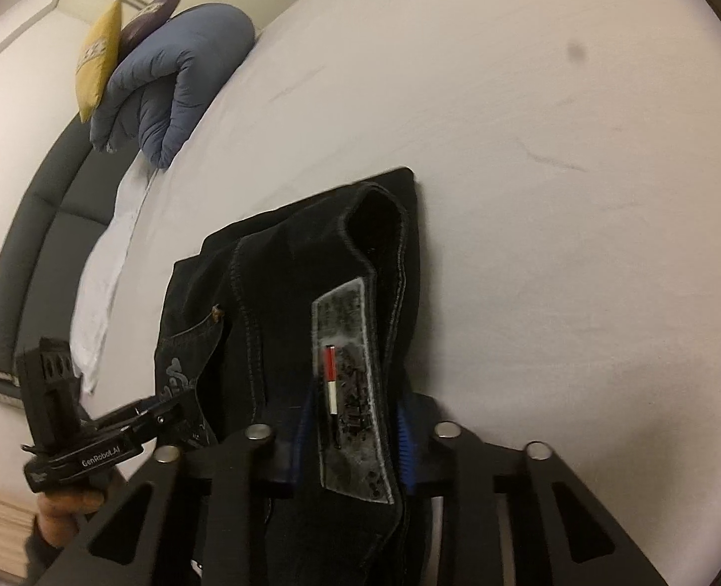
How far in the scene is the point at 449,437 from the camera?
7.4 cm

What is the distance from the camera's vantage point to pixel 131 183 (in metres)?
0.989

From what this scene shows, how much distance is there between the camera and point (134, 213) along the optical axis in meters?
0.933

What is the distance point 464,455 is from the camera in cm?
6.6

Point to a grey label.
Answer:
(355,372)

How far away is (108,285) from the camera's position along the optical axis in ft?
2.704

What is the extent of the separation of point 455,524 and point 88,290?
1390mm

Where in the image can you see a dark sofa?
(27, 252)

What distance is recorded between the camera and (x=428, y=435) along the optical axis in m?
0.076

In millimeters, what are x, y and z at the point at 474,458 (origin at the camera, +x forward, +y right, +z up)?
(64, 29, -41)

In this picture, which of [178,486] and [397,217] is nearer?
[178,486]

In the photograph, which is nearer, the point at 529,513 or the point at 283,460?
the point at 529,513

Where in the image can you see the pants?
(290, 292)

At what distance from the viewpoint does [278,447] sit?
0.075 metres

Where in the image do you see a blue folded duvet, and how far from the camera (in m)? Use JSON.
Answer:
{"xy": [176, 73], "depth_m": 0.567}

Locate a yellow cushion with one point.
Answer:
[99, 58]

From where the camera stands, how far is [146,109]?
63.0 centimetres

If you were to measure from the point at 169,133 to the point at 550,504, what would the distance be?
3.369 ft

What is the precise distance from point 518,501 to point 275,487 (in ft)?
0.208

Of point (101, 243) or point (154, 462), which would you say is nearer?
point (154, 462)

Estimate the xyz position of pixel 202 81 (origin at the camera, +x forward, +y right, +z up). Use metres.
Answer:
(0.594, -0.422, 0.580)

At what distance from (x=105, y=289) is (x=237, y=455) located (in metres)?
1.176
